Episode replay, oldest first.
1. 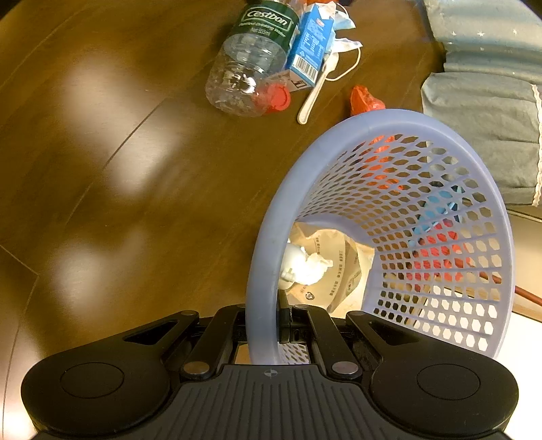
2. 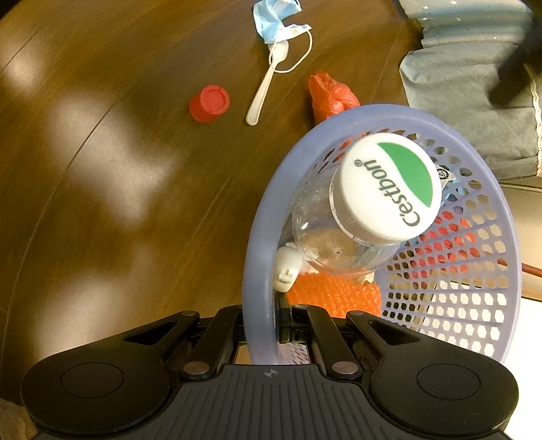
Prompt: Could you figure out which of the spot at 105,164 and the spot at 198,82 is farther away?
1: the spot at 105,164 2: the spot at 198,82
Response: 2

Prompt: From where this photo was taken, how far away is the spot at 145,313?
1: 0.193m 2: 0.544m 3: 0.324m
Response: 1

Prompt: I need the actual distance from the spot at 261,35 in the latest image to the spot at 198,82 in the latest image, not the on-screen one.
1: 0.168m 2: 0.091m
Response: 2

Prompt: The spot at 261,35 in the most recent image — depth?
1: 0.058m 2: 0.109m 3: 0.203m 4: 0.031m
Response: 3

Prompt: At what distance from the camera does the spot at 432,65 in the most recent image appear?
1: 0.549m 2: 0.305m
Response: 2

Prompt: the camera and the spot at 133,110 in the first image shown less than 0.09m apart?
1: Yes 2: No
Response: 2

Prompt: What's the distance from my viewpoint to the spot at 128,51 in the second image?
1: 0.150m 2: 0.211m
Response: 1

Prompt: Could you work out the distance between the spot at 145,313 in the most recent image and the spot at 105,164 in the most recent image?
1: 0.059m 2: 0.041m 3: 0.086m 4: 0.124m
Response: 4

